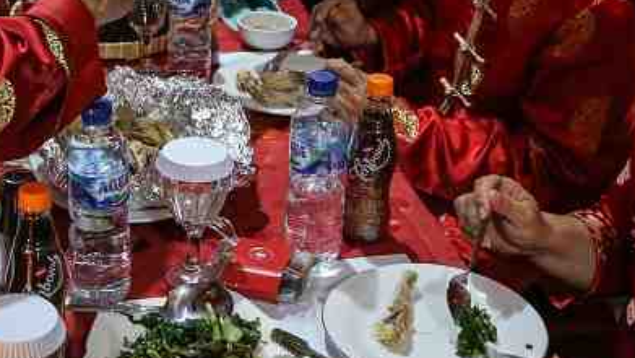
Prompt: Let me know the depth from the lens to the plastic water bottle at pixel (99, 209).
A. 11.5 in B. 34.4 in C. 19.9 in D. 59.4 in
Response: D. 59.4 in

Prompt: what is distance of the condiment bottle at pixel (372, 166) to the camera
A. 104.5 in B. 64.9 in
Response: B. 64.9 in

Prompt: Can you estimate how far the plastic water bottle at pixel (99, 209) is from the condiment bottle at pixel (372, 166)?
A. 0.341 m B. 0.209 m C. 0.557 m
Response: A. 0.341 m

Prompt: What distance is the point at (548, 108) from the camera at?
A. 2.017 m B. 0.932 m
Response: A. 2.017 m

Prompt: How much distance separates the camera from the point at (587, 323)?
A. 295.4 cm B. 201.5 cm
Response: B. 201.5 cm

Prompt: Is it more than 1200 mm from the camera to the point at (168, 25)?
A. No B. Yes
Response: B. Yes

